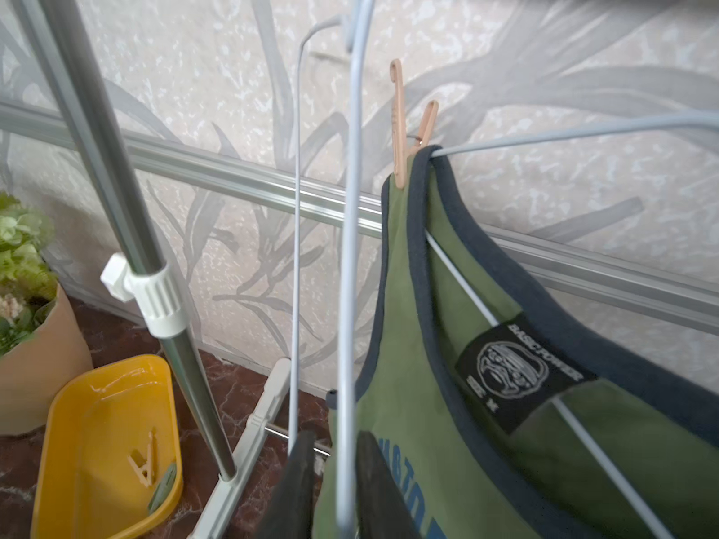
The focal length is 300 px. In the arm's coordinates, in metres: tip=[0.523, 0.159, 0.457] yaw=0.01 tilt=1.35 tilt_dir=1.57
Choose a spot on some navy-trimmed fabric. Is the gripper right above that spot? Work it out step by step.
Navy-trimmed fabric: at (647, 377)
Going straight down, the gripper lands at: (335, 444)
Error right in the picture ≈ 0.102 m
Error up in the picture ≈ 0.016 m
Picture right, in the arm's axes = (cos(yaw), sin(yaw)) = (cos(0.01), sin(0.01)) = (1.000, 0.010)
Picture up, in the arm's axes = (-sin(yaw), cos(yaw)) = (-0.010, 1.000)
Move = error right × picture right + error up × picture up = 0.102 × (1.000, 0.010) + 0.016 × (-0.010, 1.000) = (0.102, 0.017) m
New position = tip + move = (0.523, 0.159) + (0.102, 0.017) = (0.625, 0.176) m
Distance to move = √(0.102² + 0.017²) = 0.103 m
Lined up (within 0.02 m)? 0.103 ≥ 0.02, so no
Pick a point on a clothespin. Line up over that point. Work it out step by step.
Clothespin: at (401, 158)
Going straight down, the gripper lands at: (335, 444)
Error right in the picture ≈ 0.045 m
Error up in the picture ≈ 0.171 m
Picture right, in the arm's axes = (cos(yaw), sin(yaw)) = (cos(0.01), sin(0.01)) = (1.000, 0.010)
Picture up, in the arm's axes = (-sin(yaw), cos(yaw)) = (-0.010, 1.000)
Move = error right × picture right + error up × picture up = 0.045 × (1.000, 0.010) + 0.171 × (-0.010, 1.000) = (0.043, 0.171) m
New position = tip + move = (0.523, 0.159) + (0.043, 0.171) = (0.566, 0.330) m
Distance to move = √(0.043² + 0.171²) = 0.176 m
Already lined up (within 0.02 m)? 0.176 ≥ 0.02, so no
